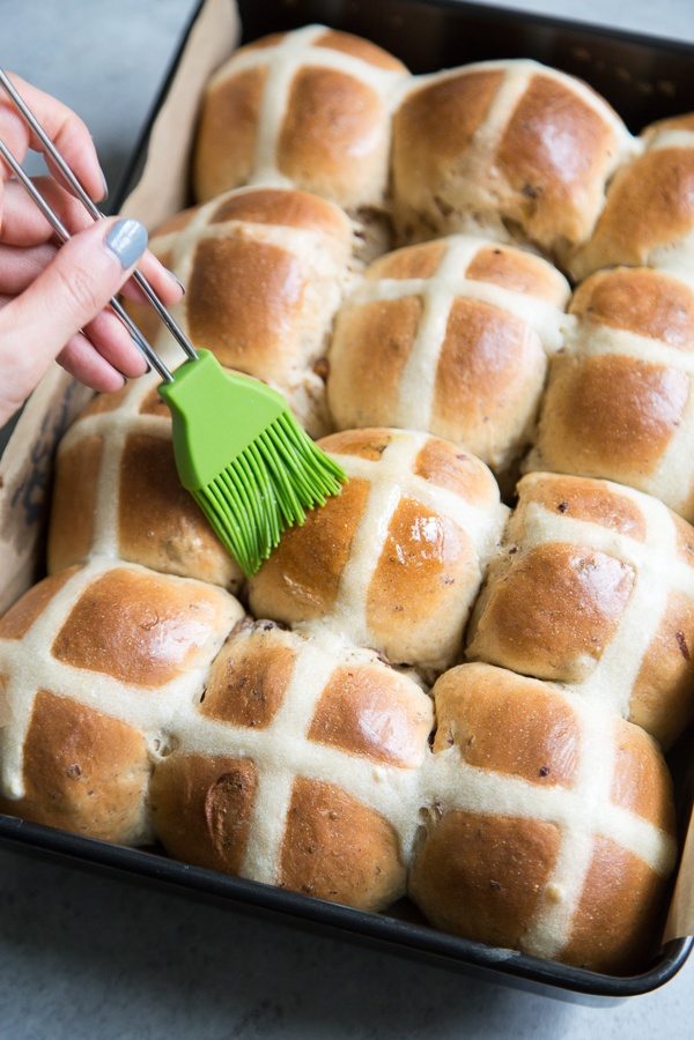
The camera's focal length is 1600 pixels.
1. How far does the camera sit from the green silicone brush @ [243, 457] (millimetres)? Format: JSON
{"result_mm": 473}
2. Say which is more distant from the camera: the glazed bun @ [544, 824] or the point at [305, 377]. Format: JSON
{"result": "point at [305, 377]"}
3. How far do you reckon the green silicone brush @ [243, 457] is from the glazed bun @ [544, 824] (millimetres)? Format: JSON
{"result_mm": 137}
